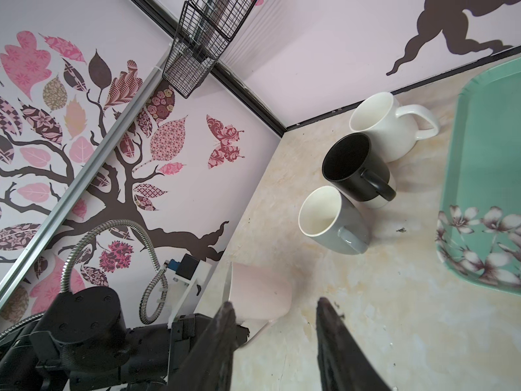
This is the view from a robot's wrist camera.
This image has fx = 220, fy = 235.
In a right-to-left scan of the image, is the white mug at [387, 131] met after or before the midpoint?
(1) after (2) before
2
Suppose the gripper grabbed at its current spot and missed the white mug at [387, 131]; from the camera's view, was the miss to the right or left of the white mug at [387, 131]?
(1) left (2) right
1
